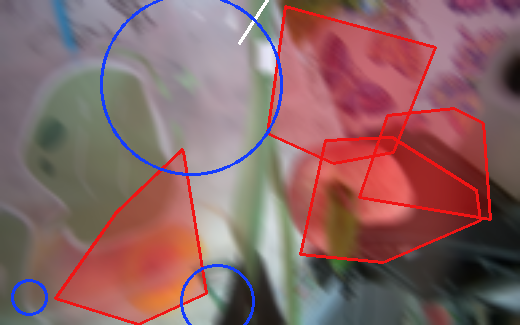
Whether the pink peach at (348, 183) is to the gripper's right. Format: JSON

{"result": true}

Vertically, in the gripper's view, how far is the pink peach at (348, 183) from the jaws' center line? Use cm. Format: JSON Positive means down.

{"down_cm": -3}

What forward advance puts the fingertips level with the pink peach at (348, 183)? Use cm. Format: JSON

{"result_cm": 2}

